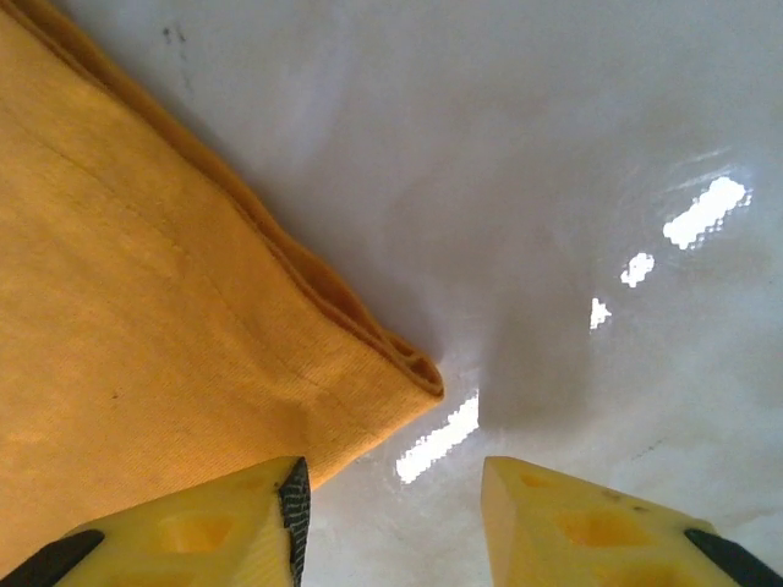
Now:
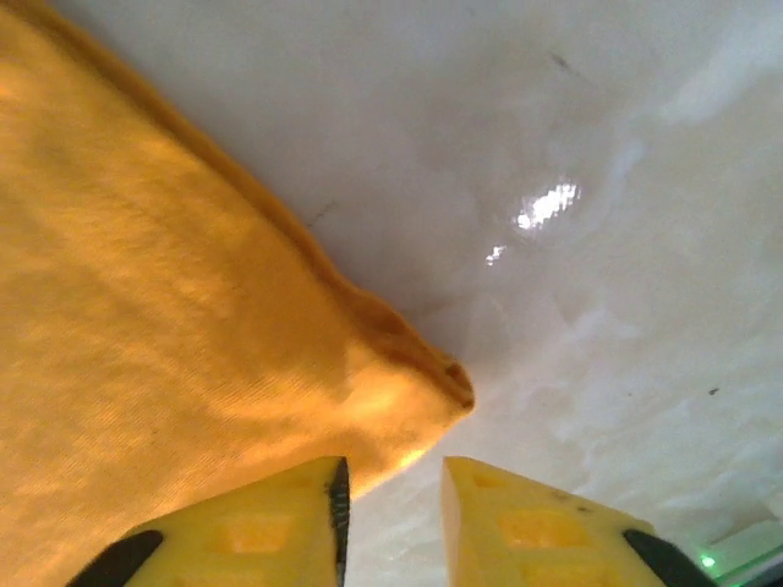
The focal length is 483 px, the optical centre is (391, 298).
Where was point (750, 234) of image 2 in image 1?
out of view
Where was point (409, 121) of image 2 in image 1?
[744, 372]
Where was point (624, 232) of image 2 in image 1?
out of view
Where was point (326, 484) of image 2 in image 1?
on the gripper
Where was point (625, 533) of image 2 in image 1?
on the gripper
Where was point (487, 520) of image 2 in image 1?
on the gripper
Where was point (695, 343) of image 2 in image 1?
out of view
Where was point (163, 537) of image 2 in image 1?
on the gripper
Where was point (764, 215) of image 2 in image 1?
out of view
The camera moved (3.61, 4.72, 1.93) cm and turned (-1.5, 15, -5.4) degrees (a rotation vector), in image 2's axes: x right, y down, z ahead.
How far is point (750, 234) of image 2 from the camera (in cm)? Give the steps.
Same point in image 1: out of view, so can't triangulate
Depth by eye ≈ 9.8 cm
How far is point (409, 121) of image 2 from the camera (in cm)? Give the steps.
Same point in image 1: (744, 372)
Lens distortion: small
Without the rotation = (744, 372) rotated by (1.5, -15, 5.4) degrees = (571, 373)
Shift in y = 373 - 121 = 252 px
Pixels from centre = 373 - 298 = 75 px
Depth = (focal length * move down - pixels from centre * move ahead) / shift = (483 * 4.72 - 75 * 1.93) / 252 = (2279.76 - 144.75) / 252 = 2135.01 / 252 = 8.5 cm
